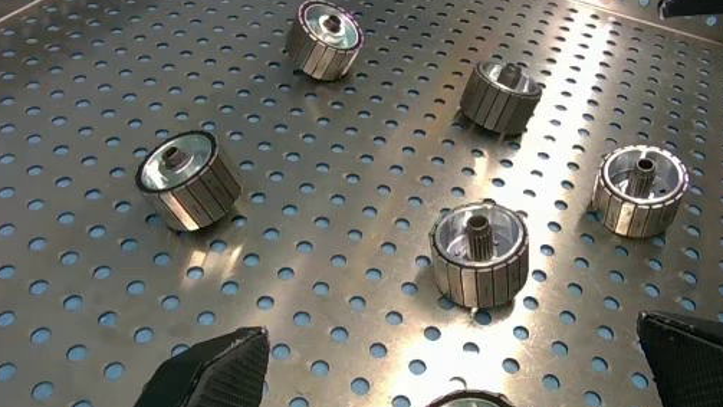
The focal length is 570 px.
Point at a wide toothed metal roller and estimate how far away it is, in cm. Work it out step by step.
Pixel: (325, 40)
Edges: (293, 26), (354, 57)
Size in the image = sqrt((354 - 293)^2 + (57 - 26)^2) = 68 px
Real size ≈ 3.8 cm
Depth = focal length * real size / size in the image = 570 * 3.8 / 68 = 31.9 cm
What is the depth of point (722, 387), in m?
0.079
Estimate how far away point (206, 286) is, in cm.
23.4
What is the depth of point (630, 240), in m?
0.272
